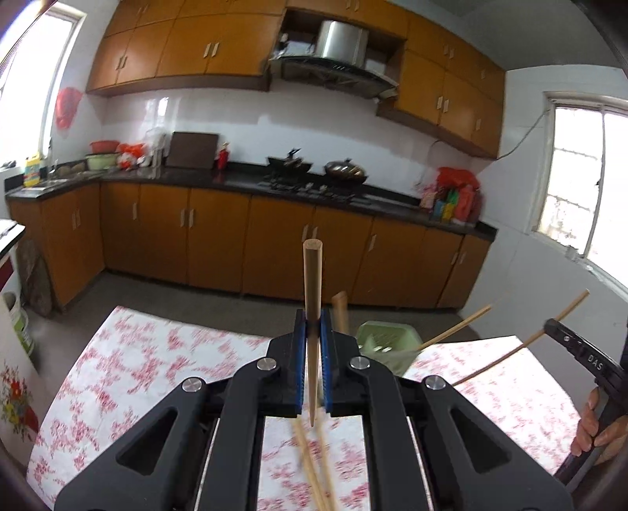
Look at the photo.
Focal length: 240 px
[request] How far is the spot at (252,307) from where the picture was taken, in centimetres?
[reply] 154.5
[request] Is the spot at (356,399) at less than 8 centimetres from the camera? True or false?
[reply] True
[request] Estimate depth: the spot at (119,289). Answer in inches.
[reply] 50.1
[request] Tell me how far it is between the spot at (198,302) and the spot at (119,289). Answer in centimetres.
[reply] 61.9
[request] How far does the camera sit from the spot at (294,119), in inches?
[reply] 65.0
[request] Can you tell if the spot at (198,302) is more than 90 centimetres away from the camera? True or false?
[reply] True
